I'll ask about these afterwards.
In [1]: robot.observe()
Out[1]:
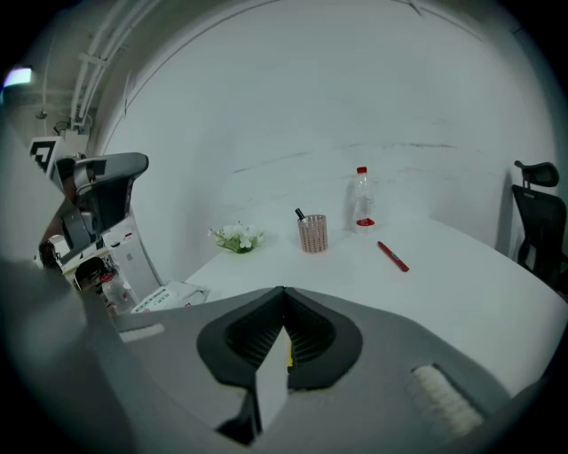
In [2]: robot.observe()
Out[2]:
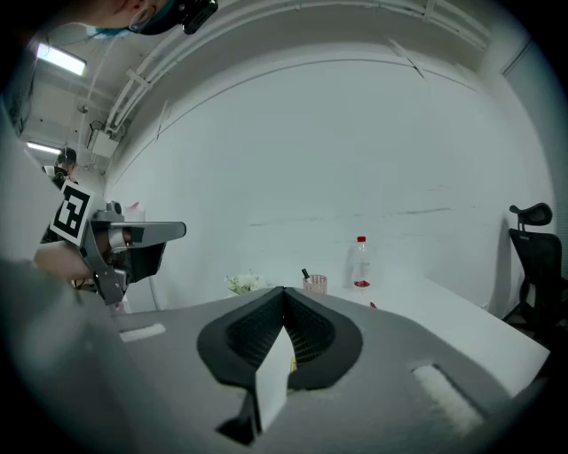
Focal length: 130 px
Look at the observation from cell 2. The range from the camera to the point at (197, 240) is 74.6 centimeters.
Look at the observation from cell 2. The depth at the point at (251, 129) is 64.9 centimeters.
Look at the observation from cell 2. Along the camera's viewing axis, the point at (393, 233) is 46.8 centimeters out.
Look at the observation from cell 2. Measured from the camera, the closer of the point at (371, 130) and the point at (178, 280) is the point at (371, 130).
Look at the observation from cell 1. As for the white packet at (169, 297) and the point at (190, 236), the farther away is the point at (190, 236).
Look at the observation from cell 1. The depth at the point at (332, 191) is 46.7 centimeters.
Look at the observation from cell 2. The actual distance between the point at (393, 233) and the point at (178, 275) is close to 132.5 centimeters.
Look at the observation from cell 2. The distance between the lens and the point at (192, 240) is 76.0 centimeters.
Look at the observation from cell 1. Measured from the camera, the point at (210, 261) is 44.4 centimeters away.
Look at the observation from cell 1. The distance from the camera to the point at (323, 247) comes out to 37.8 centimeters.
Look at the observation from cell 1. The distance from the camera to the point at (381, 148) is 37.7 centimeters.
